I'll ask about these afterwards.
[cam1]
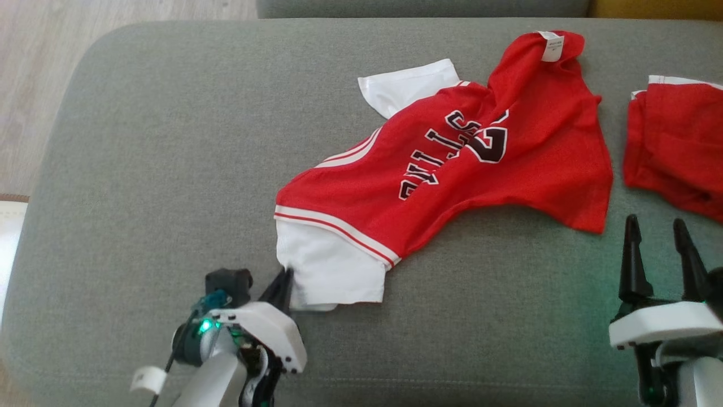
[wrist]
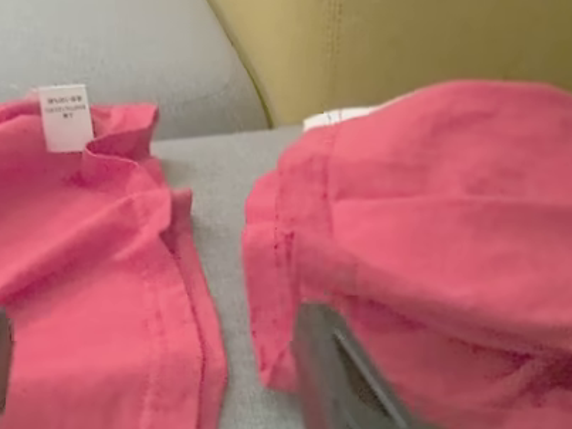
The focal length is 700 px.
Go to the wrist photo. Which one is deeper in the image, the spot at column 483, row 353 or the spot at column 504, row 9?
spot at column 504, row 9
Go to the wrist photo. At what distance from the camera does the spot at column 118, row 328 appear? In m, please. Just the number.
0.244
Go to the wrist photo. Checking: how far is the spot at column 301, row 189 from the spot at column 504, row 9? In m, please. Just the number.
0.373
